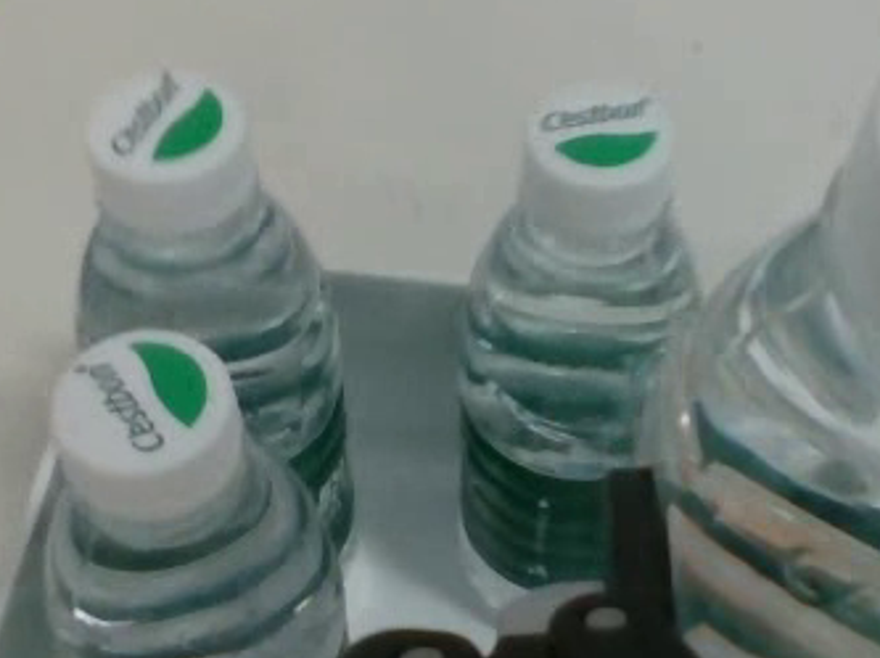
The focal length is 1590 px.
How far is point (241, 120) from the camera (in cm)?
32.5
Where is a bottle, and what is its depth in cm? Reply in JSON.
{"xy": [194, 603], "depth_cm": 31.0}
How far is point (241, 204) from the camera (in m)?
0.333
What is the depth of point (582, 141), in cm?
33.1
